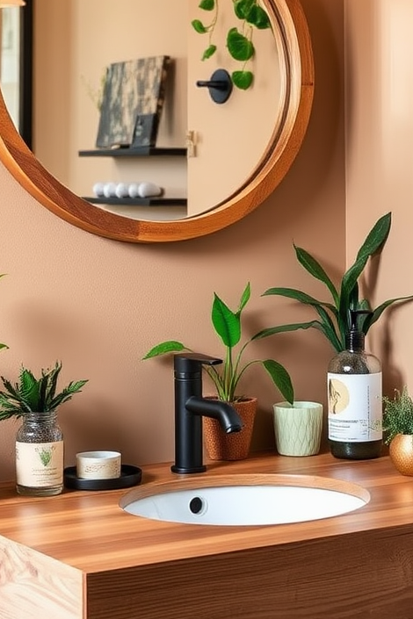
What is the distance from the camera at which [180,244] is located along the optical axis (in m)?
2.22

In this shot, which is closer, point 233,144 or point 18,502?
point 18,502

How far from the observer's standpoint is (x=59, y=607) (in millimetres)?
1497

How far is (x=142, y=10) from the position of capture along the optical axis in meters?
2.14

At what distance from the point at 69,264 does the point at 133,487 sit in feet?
1.28

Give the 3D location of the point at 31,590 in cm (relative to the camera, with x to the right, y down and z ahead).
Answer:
(-22, 35, 156)

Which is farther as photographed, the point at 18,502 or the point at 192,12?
the point at 192,12

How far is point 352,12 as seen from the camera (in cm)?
239

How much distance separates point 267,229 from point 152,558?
0.94m

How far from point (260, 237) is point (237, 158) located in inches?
6.3

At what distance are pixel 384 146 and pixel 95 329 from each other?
2.13 ft

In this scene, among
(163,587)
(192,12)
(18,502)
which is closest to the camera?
(163,587)

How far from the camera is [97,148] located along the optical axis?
2.09 metres

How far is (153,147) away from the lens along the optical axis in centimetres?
215

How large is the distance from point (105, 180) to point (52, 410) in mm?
413

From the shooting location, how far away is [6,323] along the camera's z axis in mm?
2034

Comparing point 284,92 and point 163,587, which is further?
point 284,92

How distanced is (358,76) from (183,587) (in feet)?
3.96

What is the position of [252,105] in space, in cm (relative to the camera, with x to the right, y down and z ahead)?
(8, -37, 227)

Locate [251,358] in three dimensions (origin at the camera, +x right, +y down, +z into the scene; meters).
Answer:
(0.08, 0.09, 2.31)

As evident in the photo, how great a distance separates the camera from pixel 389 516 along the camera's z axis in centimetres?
174

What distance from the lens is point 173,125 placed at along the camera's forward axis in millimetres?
2173

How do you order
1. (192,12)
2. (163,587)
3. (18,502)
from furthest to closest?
(192,12) → (18,502) → (163,587)
